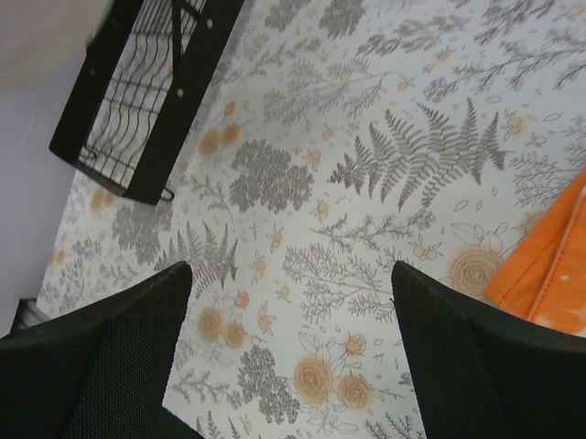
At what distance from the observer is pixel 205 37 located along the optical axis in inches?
17.69

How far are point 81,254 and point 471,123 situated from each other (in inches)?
24.67

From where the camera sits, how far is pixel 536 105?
0.893ft

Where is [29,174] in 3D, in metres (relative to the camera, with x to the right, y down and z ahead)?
(-0.504, -0.094, 0.680)

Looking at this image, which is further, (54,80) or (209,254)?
(54,80)

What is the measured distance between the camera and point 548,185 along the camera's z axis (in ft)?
0.844

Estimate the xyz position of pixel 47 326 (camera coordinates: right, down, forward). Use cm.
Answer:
(-5.7, 2.4, 8.2)

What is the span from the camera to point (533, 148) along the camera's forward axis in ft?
0.878

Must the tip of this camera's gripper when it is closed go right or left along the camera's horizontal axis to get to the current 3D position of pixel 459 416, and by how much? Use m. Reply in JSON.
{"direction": "right", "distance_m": 0.042}

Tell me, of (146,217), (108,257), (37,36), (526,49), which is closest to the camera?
(526,49)

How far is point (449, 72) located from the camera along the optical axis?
0.317 meters

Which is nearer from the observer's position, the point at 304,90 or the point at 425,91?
the point at 425,91

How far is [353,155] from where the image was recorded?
0.354m

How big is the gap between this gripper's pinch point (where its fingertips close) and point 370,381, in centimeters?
20.0

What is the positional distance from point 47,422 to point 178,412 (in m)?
0.404

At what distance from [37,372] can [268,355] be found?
0.320 metres

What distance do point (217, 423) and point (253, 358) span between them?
8.4cm

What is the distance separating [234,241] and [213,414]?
0.189m

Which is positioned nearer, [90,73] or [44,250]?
[90,73]

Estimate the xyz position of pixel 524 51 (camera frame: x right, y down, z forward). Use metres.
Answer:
(0.185, -0.138, 0.285)

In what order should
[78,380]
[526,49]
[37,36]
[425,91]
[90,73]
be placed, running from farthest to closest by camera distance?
[37,36]
[90,73]
[425,91]
[526,49]
[78,380]

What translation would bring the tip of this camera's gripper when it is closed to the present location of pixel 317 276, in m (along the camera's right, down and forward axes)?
(0.025, 0.032, 0.200)

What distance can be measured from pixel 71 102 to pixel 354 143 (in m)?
0.523

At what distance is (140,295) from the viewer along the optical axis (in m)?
0.103

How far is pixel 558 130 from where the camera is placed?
0.261m

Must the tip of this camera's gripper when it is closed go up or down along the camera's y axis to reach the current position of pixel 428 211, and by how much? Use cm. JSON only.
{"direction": "up", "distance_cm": 2.9}

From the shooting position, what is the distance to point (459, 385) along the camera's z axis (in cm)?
8.8
